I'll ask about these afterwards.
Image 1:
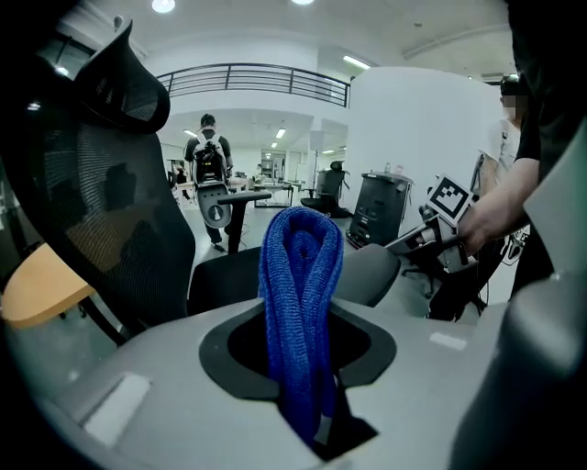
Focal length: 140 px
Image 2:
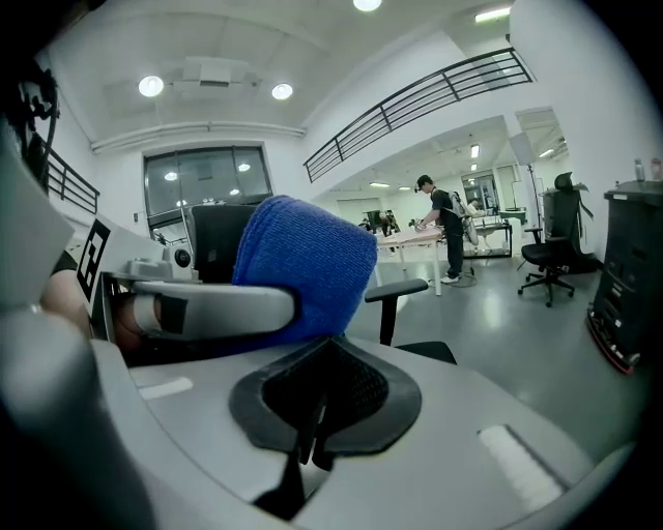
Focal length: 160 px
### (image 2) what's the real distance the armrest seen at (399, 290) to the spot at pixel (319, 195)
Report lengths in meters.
5.00 m

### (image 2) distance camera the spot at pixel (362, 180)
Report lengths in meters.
4.47 m

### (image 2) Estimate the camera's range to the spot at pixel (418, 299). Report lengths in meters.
1.82 m

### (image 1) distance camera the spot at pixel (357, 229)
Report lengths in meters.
1.85 m

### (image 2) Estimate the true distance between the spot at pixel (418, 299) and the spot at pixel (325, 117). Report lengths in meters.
5.29 m

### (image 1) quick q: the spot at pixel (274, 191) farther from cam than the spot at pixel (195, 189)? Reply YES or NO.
YES

